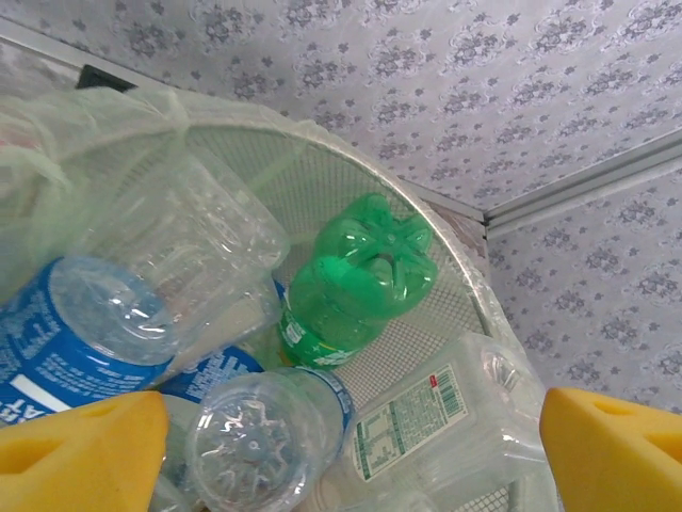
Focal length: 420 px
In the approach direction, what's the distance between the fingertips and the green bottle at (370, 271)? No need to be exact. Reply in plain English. Looking down the gripper's axis, the fingertips are behind the green bottle at (370, 271) by 4 inches.
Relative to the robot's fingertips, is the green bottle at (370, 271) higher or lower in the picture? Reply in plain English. In the picture, the green bottle at (370, 271) appears higher than the robot's fingertips.
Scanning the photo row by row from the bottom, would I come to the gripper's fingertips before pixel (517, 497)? No.
